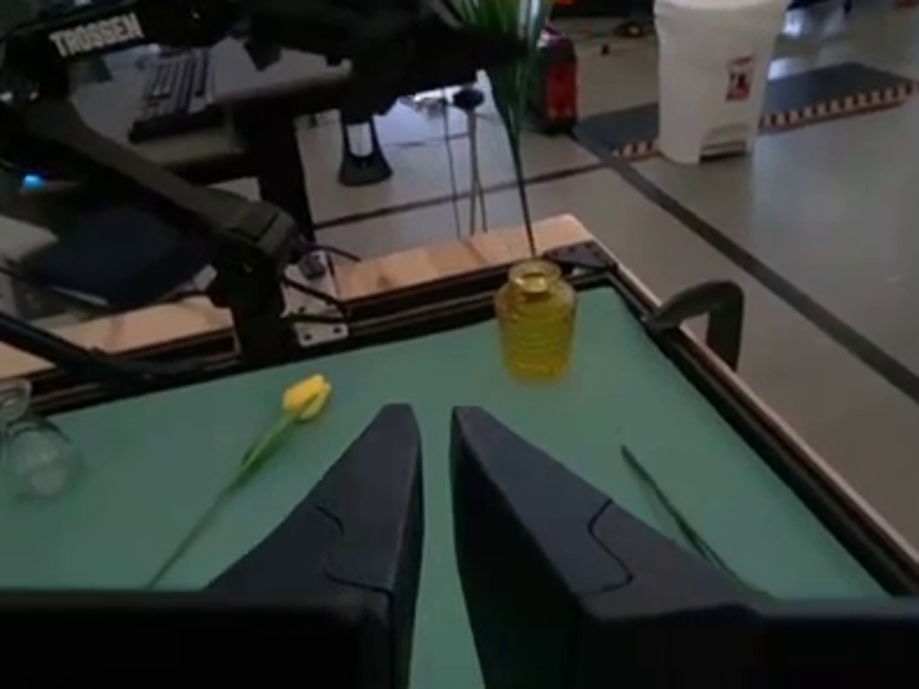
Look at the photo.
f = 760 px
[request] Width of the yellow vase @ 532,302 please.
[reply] Around 6.7 cm
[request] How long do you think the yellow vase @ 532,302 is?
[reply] Around 10.8 cm
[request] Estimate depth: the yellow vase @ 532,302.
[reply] Around 66.7 cm
